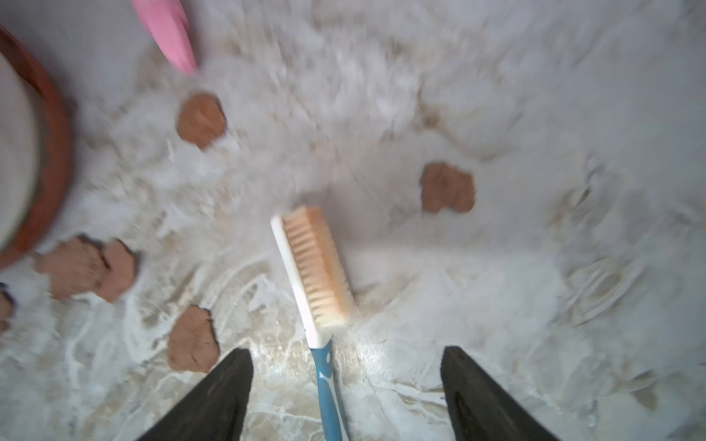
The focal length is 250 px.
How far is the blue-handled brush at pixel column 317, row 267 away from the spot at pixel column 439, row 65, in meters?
0.179 m

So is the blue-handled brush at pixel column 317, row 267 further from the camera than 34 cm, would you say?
Nope

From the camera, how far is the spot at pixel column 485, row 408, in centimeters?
6.7 cm

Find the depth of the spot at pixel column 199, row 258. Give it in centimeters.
20.2 cm

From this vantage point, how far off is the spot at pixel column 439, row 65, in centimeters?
20.1 cm

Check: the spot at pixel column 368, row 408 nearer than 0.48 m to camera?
Yep

